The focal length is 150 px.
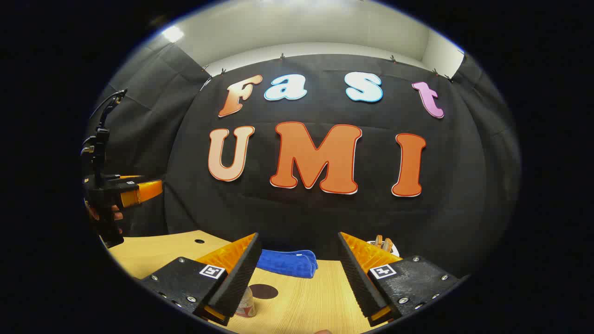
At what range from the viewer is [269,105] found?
0.71 m

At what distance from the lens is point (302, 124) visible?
0.62m

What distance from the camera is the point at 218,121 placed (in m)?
0.78

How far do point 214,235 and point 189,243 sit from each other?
7.24 inches

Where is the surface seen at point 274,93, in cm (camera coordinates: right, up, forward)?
(-13.2, 50.0, 72.9)

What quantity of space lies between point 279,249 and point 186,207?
0.65 metres

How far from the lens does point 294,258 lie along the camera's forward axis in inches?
21.97

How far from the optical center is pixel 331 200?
1.849 feet

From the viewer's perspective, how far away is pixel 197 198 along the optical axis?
28.16 inches

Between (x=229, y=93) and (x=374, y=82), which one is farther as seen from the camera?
(x=229, y=93)

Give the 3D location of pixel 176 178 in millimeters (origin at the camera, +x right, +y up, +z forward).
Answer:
(-829, -60, 763)

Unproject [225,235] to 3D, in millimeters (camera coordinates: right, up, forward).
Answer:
(-397, -396, 671)

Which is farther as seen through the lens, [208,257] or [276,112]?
[276,112]

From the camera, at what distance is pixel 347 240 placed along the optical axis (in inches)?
4.93

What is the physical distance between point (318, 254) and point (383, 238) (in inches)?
11.94

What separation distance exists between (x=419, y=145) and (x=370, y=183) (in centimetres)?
30.6

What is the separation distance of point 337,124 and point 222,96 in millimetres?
841

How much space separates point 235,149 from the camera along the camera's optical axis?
2.266 ft

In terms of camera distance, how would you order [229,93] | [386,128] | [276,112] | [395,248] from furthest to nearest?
[229,93] → [276,112] → [386,128] → [395,248]

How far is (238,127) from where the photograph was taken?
0.72 meters

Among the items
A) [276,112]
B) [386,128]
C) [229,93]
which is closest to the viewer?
[386,128]

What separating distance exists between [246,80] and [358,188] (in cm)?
105.5
